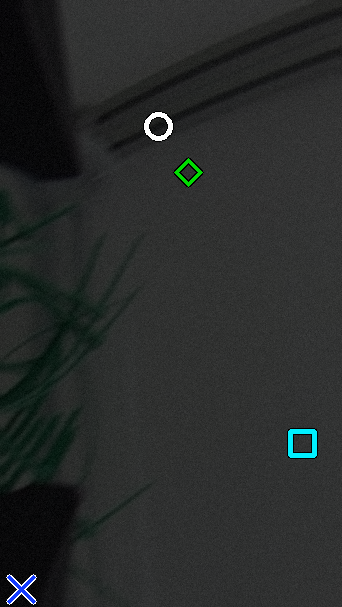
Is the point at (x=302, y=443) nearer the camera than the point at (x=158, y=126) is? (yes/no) Yes.
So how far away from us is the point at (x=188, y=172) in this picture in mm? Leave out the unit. 416
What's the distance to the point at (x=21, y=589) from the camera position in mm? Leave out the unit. 75
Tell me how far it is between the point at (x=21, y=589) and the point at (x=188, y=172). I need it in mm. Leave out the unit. 377
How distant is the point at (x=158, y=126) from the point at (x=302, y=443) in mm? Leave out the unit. 274
